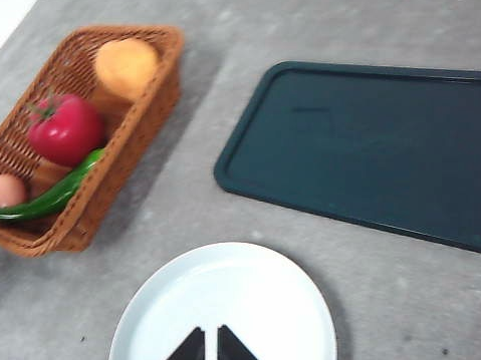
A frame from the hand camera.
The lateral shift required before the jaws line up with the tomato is 5.9 inches left.
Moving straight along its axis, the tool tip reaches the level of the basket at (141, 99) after 14.4 inches.
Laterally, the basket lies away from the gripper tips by 2.7 inches left.
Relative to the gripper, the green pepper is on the left.
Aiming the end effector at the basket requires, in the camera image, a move up.
